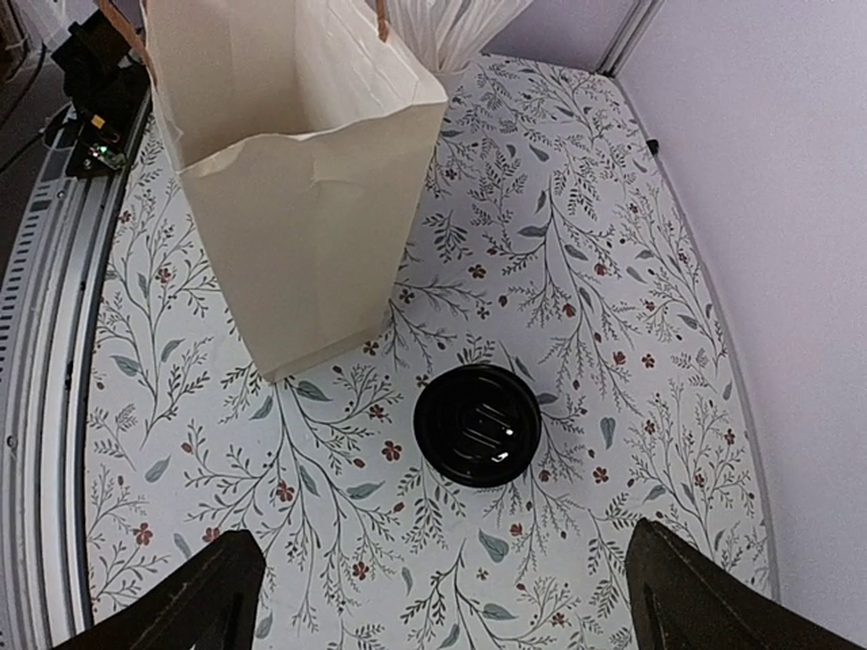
The distance between the lens and the black lid near (x=477, y=412) is 32.6 cm.
The sideways correction needed to align the end effector with the black lid near (x=477, y=412) is 3.0 cm to the right.
Before approaching the cream paper bag near (x=266, y=156), the arm must first move 6.5 cm to the left and 7.6 cm up.
